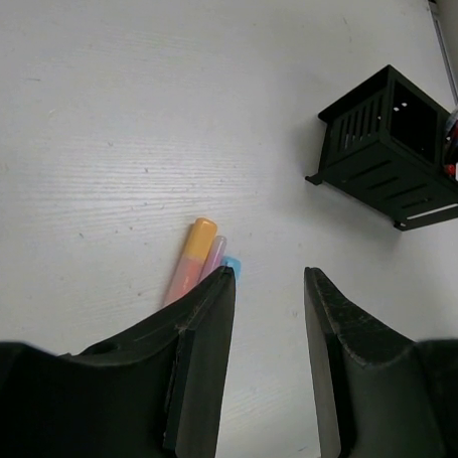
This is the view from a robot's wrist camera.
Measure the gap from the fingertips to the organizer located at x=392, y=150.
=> 29.8 cm
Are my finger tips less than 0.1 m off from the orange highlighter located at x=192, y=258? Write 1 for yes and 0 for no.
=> 0
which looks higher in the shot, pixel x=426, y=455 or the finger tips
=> the finger tips
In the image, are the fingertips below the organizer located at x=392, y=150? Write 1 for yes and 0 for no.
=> 1
